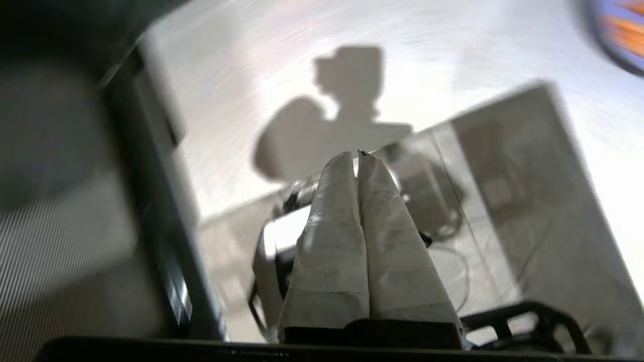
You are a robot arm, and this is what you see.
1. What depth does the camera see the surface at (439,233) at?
34.6 cm
